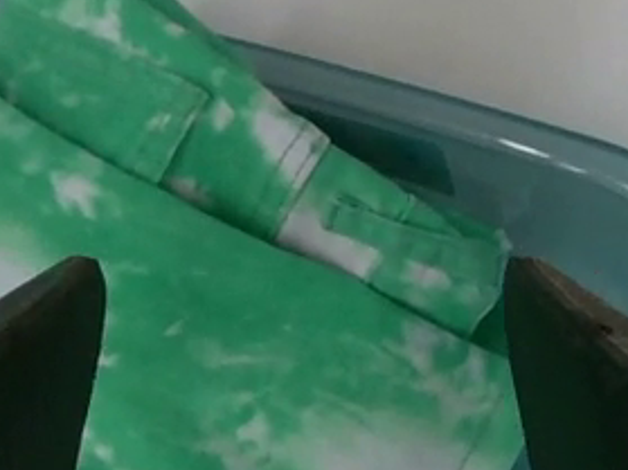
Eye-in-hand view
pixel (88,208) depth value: 284 millimetres
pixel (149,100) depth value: 273 millimetres
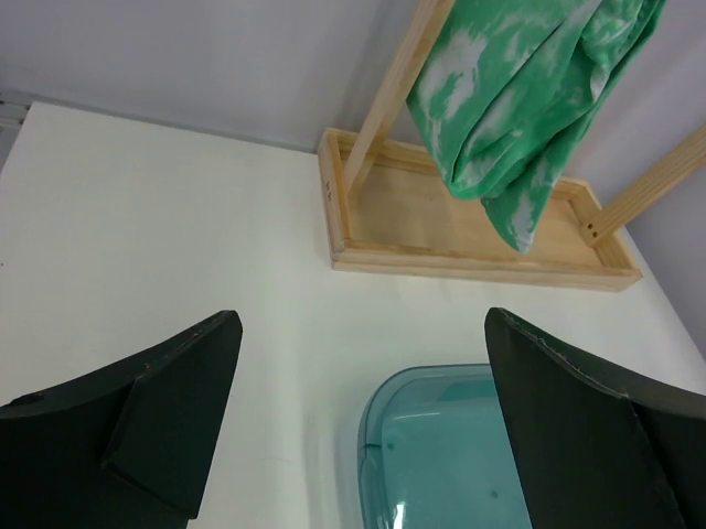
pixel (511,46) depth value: 360 millimetres
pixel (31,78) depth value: 571 millimetres
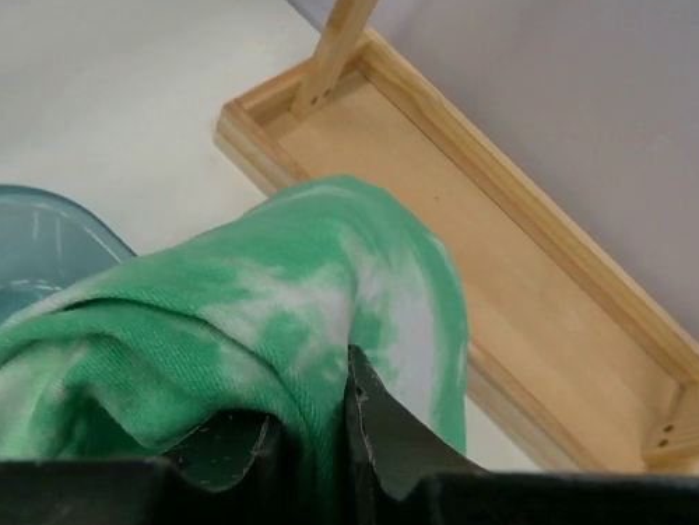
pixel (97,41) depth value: 544 millimetres
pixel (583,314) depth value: 629 millimetres
